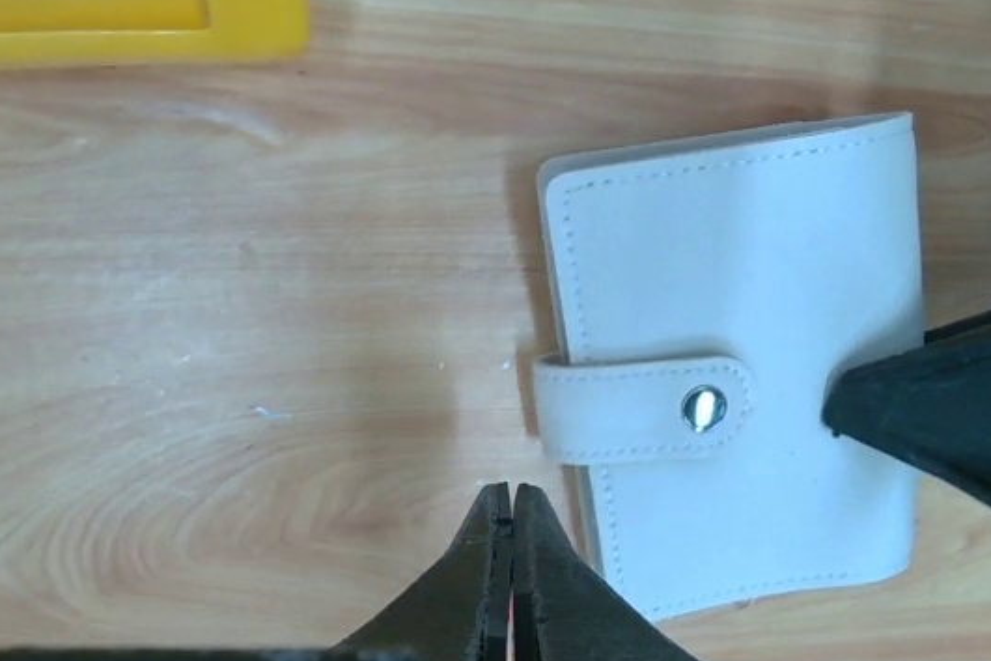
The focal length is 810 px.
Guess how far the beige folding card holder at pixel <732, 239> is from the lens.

Estimated at 0.166 m.

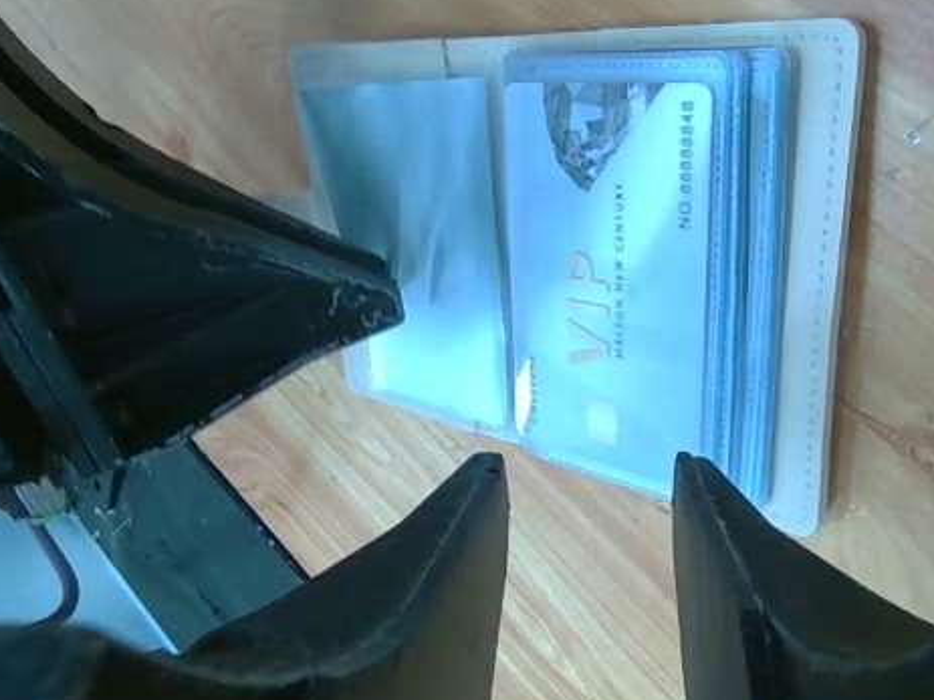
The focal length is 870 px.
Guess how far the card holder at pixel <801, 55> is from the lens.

Estimated at 0.163 m.

